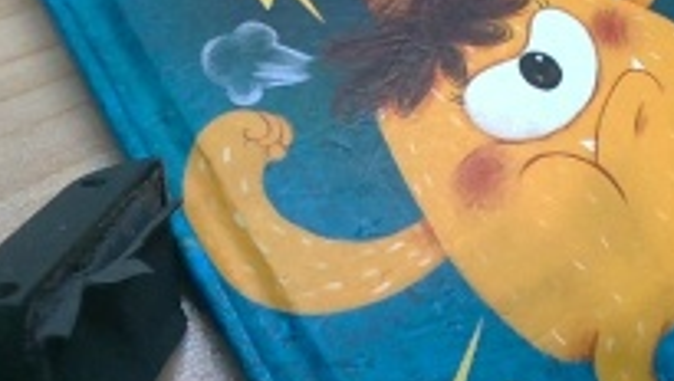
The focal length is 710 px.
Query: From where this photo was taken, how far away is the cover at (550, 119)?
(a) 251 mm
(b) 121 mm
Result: b
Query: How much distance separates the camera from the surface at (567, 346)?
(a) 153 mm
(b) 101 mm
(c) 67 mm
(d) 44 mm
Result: b
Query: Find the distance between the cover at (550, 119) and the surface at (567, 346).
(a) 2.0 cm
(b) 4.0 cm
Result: b
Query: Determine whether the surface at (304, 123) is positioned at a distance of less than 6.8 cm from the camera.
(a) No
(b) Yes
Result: a
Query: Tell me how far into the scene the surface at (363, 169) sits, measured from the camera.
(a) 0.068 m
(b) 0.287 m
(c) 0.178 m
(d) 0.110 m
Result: d
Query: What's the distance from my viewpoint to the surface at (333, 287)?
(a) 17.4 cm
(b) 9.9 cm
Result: b
